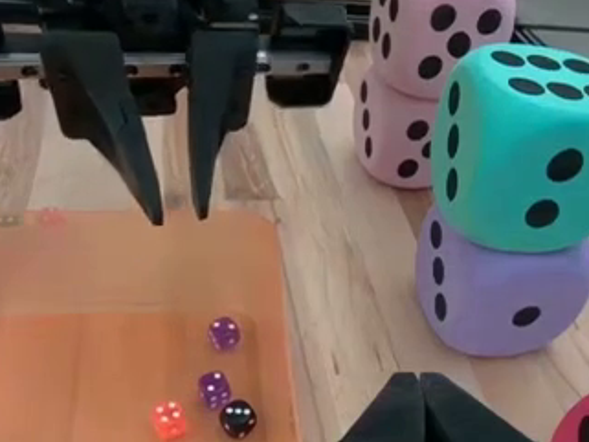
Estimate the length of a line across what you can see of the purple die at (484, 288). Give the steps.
Actual span ≈ 10.1 cm
Edges: (415, 274), (582, 308)
Apparent span = √((582 - 415)² + (308 - 274)²) = 170 px
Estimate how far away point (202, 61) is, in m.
0.250
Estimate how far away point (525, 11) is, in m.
3.444
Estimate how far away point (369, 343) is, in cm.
36.2
